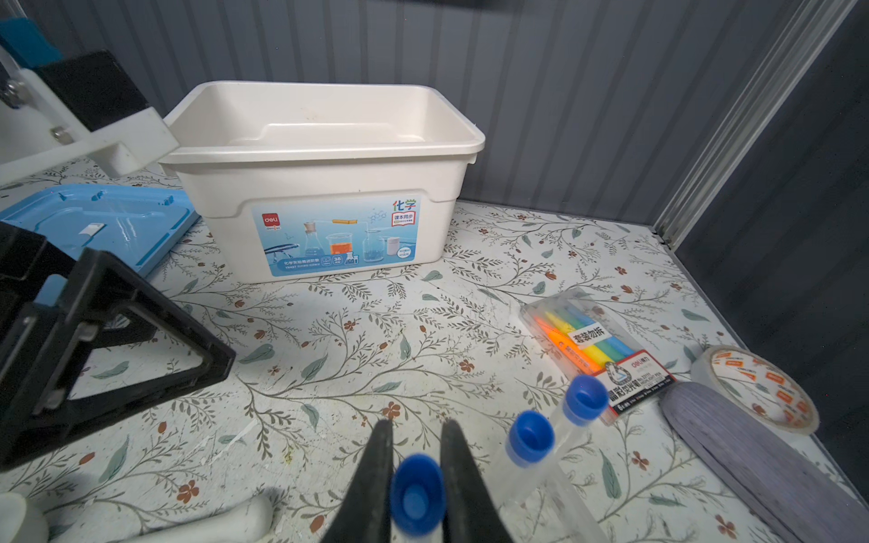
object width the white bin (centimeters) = 28
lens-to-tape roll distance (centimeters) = 35
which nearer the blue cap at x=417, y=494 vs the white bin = blue cap
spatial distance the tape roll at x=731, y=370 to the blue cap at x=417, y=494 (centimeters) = 45
